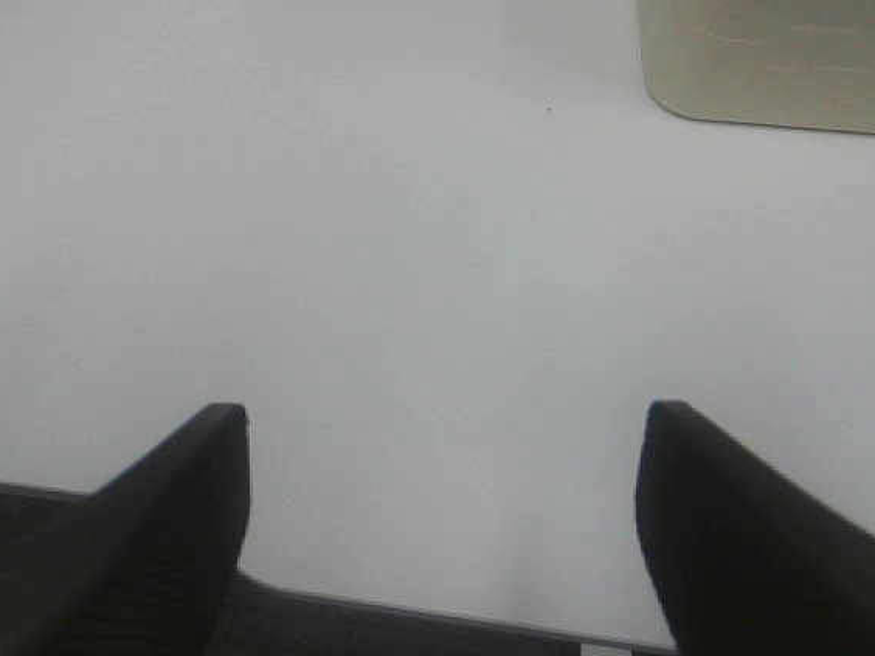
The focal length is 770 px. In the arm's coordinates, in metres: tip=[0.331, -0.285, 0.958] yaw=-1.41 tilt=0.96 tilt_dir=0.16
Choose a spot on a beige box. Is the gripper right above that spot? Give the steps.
Beige box: pixel (793, 20)
Where the gripper would land: below the image
Offset right in the image ≈ 0.182 m
Offset up in the image ≈ 0.277 m
Image right, in the arm's axes = (cos(yaw), sin(yaw)) = (cos(-1.41), sin(-1.41)) = (0.160, -0.987)
Image up, in the arm's axes = (-sin(yaw), cos(yaw)) = (0.987, 0.160)
Move = offset right × image right + offset up × image up = 0.182 × (0.160, -0.987) + 0.277 × (0.987, 0.160) = (0.303, -0.135) m
Target = tip + move = (0.331, -0.285) + (0.303, -0.135) = (0.634, -0.420) m
Distance to move = √(0.303² + (-0.135)²) = 0.332 m
Lined up (within 0.02 m)? 0.332 ≥ 0.02, so no
